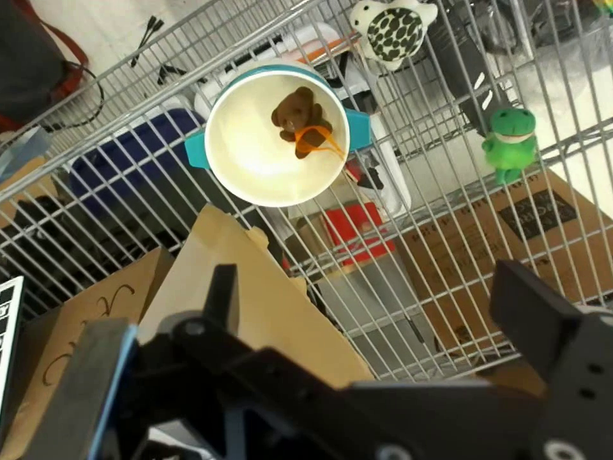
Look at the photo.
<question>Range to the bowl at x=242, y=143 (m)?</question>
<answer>0.436 m.</answer>
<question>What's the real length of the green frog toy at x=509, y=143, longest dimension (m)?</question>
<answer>0.072 m.</answer>
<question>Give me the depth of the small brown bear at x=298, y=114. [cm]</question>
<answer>41.5 cm.</answer>
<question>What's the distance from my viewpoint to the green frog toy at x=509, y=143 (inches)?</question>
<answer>16.9 in.</answer>
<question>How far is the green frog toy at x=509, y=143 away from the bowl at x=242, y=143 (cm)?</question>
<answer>24.6 cm.</answer>
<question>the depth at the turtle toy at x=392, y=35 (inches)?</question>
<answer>15.1 in.</answer>
